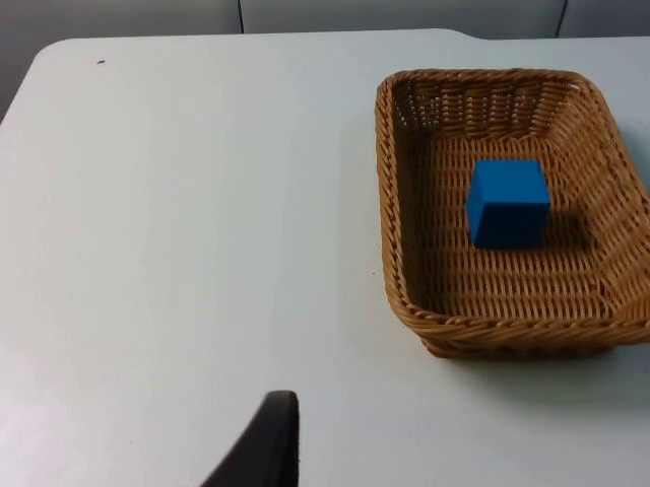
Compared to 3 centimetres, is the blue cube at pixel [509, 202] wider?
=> Yes.
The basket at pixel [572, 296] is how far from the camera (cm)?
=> 47.3 centimetres.
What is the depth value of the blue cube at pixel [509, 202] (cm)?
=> 46.7 centimetres.
